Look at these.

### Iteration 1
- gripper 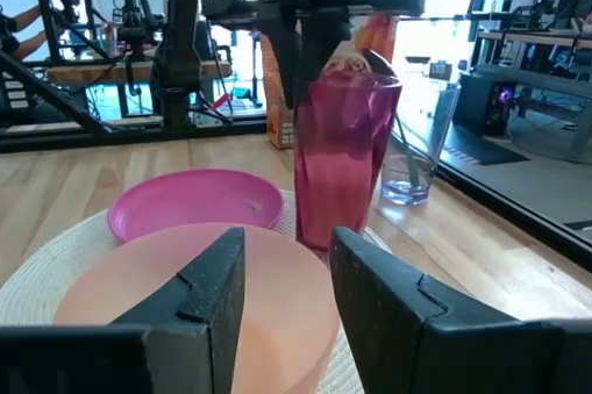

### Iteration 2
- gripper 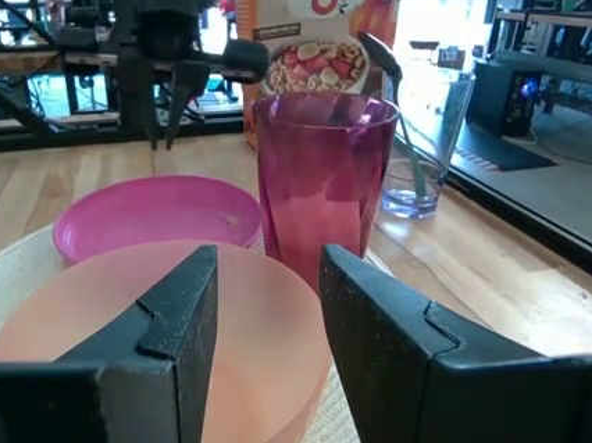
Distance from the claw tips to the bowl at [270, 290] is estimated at 17.5 cm.
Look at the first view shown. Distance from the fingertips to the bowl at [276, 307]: 19.3 cm.
